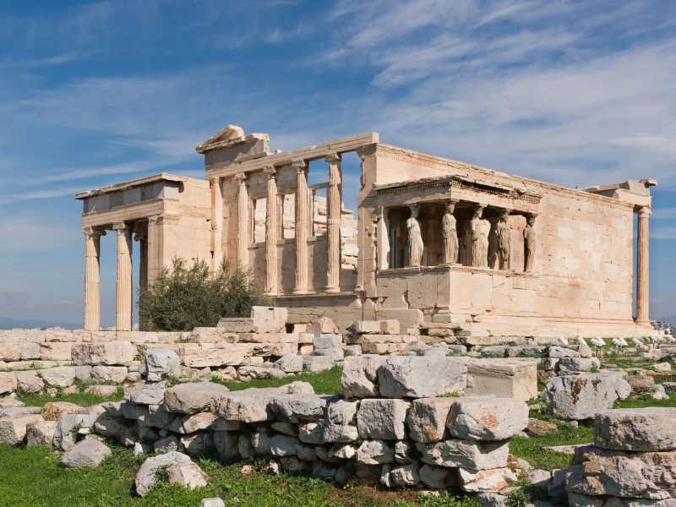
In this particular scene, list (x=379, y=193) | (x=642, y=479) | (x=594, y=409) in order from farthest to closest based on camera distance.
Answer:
(x=379, y=193) → (x=594, y=409) → (x=642, y=479)

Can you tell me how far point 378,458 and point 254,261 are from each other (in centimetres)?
2477

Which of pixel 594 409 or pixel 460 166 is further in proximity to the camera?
pixel 460 166

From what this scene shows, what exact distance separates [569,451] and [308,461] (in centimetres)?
252

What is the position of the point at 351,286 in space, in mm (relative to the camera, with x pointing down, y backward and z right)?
(1068, -28922, 458)

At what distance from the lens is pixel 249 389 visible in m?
10.1

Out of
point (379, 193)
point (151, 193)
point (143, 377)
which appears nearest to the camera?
point (143, 377)

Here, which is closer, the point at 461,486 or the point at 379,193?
the point at 461,486

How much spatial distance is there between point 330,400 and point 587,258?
26637 mm

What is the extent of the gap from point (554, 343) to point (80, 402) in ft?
39.1

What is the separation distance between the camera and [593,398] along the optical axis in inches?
400

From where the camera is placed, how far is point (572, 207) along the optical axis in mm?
32844

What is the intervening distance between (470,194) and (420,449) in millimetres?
18916

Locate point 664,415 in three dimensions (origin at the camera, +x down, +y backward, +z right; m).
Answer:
(1.17, -6.38, 2.36)

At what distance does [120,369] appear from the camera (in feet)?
52.6

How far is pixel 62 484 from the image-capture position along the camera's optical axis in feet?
31.4

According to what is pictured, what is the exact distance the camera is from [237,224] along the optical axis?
3316cm

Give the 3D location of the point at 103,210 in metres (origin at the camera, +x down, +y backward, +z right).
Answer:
(-1.72, -35.53, -9.46)

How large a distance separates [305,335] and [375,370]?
1248 centimetres

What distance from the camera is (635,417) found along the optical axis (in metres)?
6.34

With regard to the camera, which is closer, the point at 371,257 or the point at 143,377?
the point at 143,377

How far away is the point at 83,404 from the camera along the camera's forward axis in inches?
546

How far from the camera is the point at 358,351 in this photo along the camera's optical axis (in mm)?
20047
